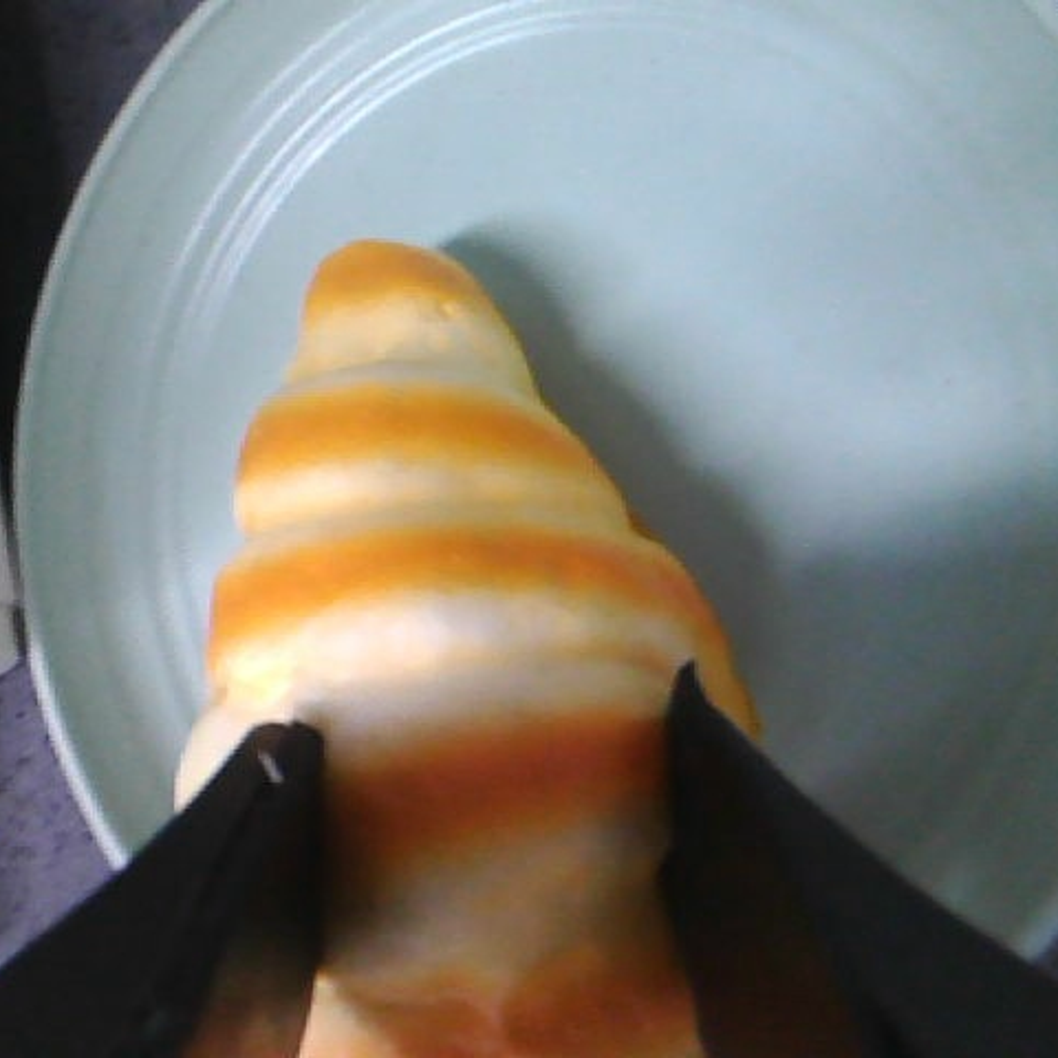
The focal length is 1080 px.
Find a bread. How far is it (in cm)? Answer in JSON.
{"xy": [446, 596], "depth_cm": 11.4}
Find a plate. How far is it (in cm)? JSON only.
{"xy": [834, 265], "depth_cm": 16.3}
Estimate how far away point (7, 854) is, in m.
0.249
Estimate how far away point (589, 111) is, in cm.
18.3
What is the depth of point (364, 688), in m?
0.112
